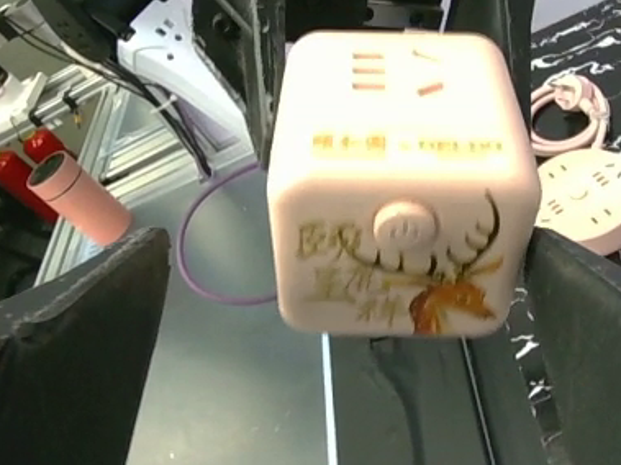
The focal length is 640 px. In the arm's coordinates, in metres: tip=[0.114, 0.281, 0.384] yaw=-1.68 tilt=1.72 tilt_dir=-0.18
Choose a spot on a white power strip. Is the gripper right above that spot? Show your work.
White power strip: pixel (405, 179)
Going straight down, the gripper lands at: (344, 241)
Error right in the picture ~ 0.023 m
Error up in the picture ~ -0.009 m (measured in the arm's xy plane; from this camera angle, the point appears above the landing spot)
Picture right, in the arm's axes = (cos(yaw), sin(yaw)) = (cos(-1.68), sin(-1.68)) = (-0.109, -0.994)
Picture up, in the arm's axes = (-sin(yaw), cos(yaw)) = (0.994, -0.109)
Move = error right * picture right + error up * picture up = 0.023 * (-0.109, -0.994) + (-0.009) * (0.994, -0.109) = (-0.011, -0.022) m
Goal = tip + move = (0.114, 0.281) + (-0.011, -0.022) = (0.103, 0.259) m
Distance to move = sqrt((-0.011)**2 + (-0.022)**2) = 0.025 m
Lined up (within 0.02 m)? 0.025 >= 0.02, so no
